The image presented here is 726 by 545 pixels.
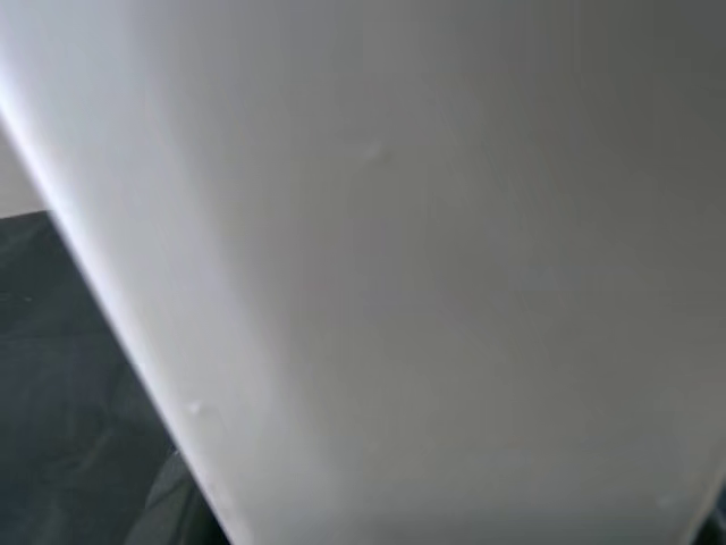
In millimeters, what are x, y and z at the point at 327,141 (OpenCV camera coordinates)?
(-3, -11, 42)

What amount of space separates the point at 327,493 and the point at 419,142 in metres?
0.052

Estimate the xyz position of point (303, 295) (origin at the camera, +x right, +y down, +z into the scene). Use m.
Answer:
(-0.007, 0.004, 0.053)

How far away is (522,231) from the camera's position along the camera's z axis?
0.155ft

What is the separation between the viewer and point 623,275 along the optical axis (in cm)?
4.9

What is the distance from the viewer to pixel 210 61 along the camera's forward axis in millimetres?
39

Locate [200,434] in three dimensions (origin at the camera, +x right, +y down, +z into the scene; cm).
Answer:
(-2.2, 2.3, 6.3)

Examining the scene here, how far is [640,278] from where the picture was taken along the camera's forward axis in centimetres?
4.9

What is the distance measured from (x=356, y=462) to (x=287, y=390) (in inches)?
0.64

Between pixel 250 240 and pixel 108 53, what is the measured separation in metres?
0.021

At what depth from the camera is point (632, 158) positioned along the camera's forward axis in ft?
0.139

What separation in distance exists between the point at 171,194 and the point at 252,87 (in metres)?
0.016

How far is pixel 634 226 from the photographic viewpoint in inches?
1.81

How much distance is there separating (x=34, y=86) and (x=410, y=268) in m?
0.039

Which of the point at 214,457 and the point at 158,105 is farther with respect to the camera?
the point at 214,457

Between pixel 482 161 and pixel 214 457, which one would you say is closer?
pixel 482 161

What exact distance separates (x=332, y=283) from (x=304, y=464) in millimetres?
29

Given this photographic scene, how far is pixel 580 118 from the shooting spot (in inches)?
1.58

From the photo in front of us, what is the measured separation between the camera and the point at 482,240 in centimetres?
4.8

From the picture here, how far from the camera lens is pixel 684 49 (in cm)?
3.7
